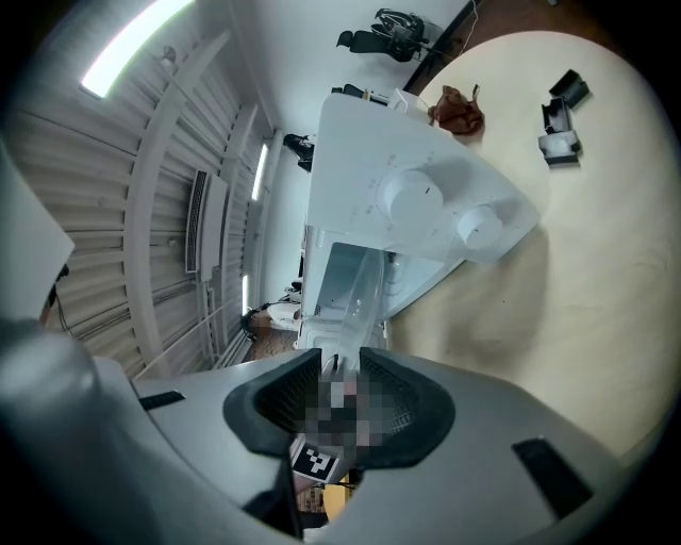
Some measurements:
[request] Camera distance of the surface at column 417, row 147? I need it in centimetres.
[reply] 7.7 cm
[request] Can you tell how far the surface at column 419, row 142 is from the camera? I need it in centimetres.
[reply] 7.4 cm
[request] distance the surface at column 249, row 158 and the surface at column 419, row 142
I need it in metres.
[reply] 4.327 m
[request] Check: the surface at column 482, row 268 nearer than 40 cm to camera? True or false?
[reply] true
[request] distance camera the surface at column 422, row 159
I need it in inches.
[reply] 3.2 in
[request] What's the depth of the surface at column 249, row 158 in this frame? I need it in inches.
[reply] 116.1 in
